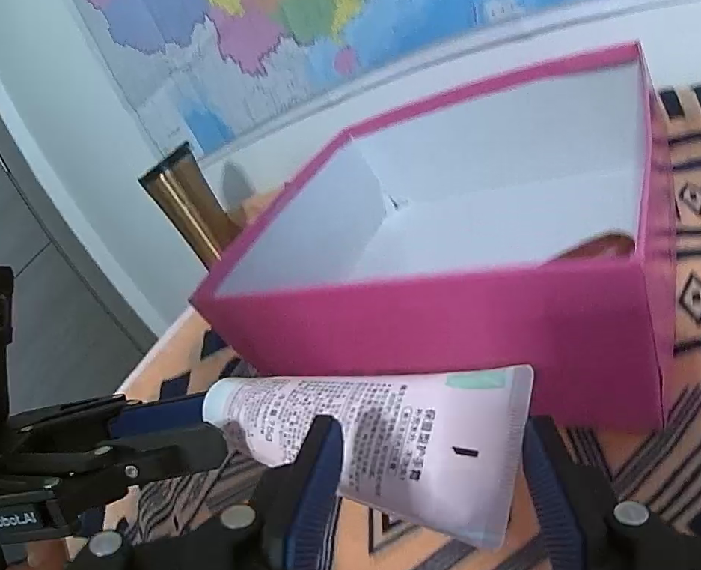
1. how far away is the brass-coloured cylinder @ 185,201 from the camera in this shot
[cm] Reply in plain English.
The depth of the brass-coloured cylinder @ 185,201 is 58.7 cm.
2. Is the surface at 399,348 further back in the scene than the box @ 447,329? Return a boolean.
True
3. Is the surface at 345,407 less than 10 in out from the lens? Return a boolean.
True
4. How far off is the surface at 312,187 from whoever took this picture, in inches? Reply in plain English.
The estimated depth of the surface at 312,187 from the camera is 16.3 in.
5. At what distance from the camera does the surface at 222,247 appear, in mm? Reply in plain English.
The estimated depth of the surface at 222,247 from the camera is 630 mm.
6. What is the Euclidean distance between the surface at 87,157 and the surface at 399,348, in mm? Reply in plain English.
Going straight from the surface at 87,157 to the surface at 399,348 covers 1140 mm.
